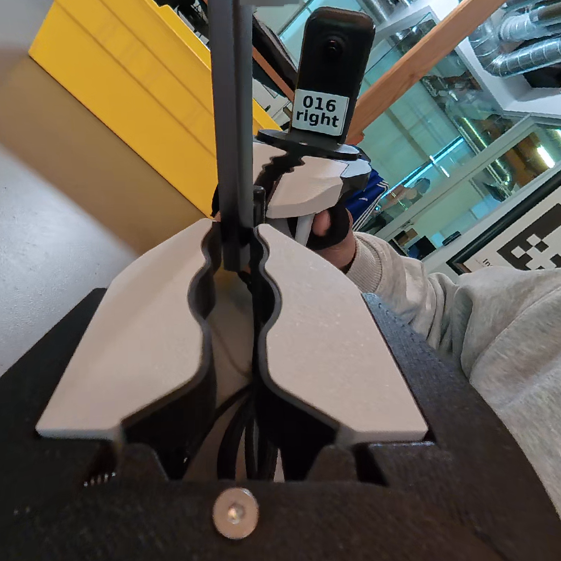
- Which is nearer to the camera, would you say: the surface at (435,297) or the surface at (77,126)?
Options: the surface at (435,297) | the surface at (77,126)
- the surface at (77,126)
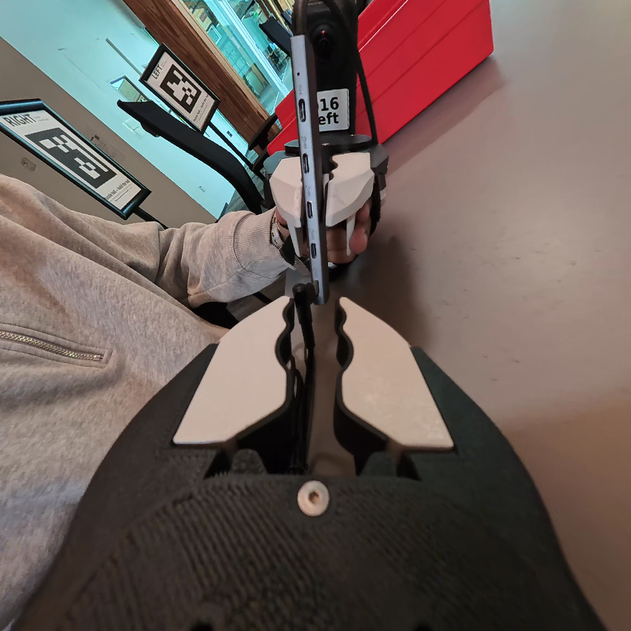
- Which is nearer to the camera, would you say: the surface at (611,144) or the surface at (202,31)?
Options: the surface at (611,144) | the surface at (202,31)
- the surface at (611,144)
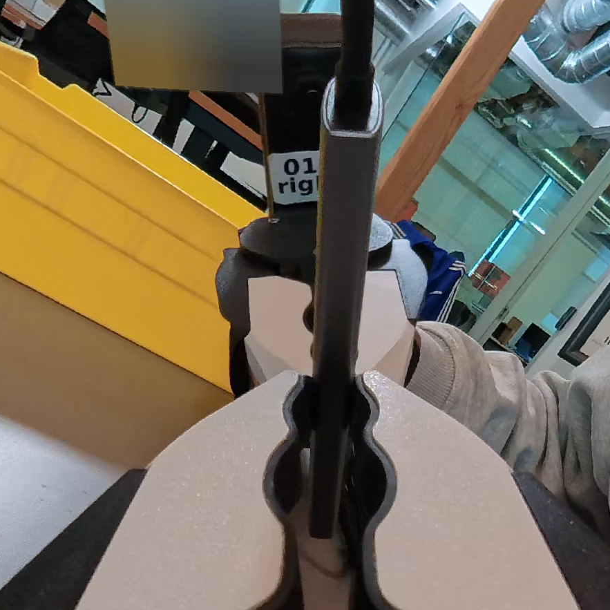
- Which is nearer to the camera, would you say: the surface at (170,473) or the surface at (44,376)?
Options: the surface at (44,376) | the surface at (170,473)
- the surface at (170,473)
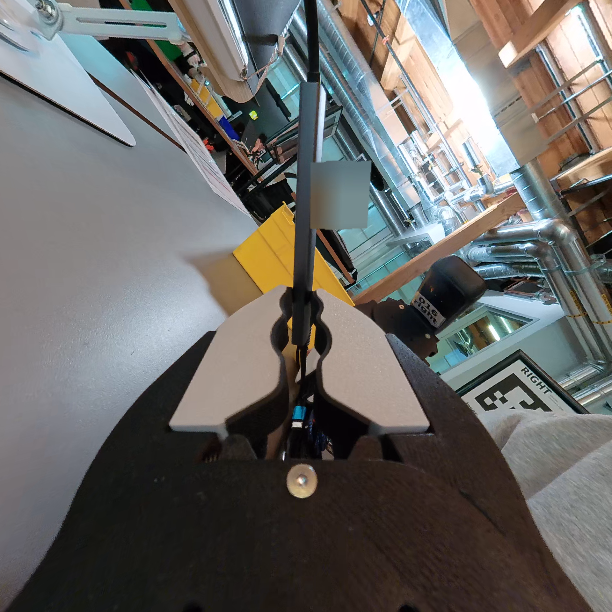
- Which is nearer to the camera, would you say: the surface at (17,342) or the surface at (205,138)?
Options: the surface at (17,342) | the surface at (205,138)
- the surface at (17,342)
